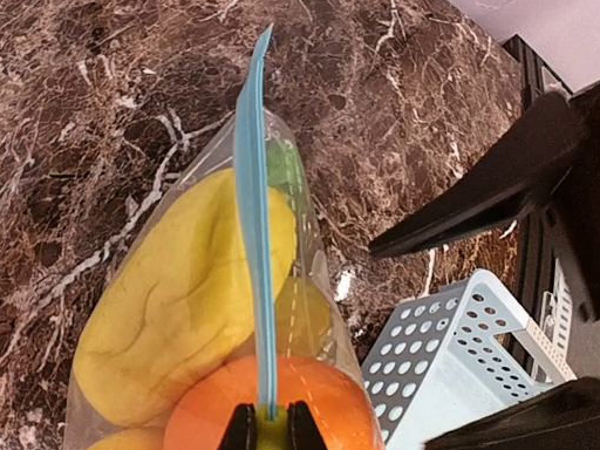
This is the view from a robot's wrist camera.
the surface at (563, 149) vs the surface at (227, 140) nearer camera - the surface at (563, 149)
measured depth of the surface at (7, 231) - 194 millimetres
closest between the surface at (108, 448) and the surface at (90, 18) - the surface at (108, 448)
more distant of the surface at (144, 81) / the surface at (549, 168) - the surface at (144, 81)
